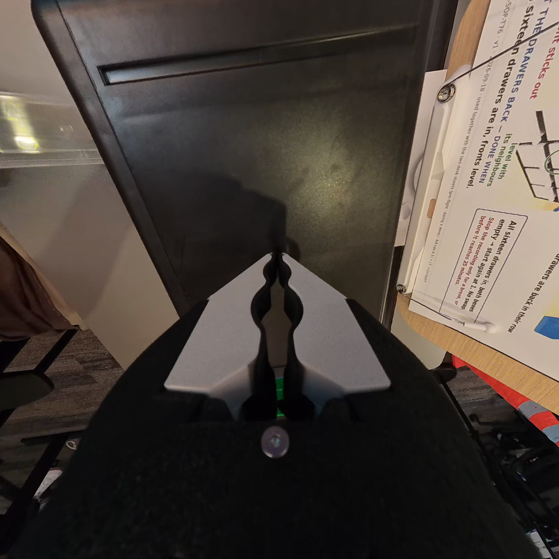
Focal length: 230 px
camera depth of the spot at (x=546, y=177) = 16.9 centimeters
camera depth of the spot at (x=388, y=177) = 13.4 centimeters
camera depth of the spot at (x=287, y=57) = 10.1 centimeters
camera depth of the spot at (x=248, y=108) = 10.9 centimeters
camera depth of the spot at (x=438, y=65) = 27.5 centimeters
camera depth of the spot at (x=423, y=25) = 10.0 centimeters
